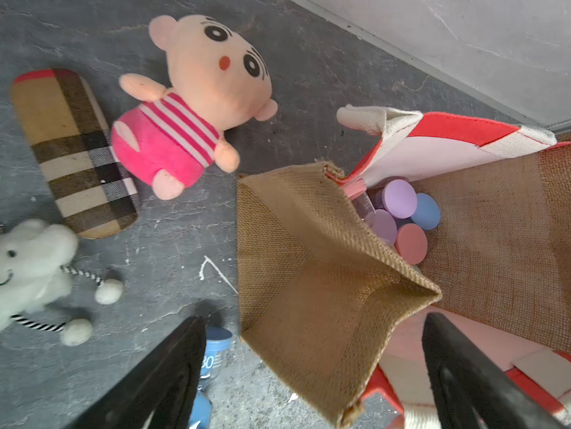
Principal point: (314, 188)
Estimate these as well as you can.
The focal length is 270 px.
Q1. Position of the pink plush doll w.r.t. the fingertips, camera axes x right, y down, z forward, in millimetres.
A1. (-139, -87, 158)

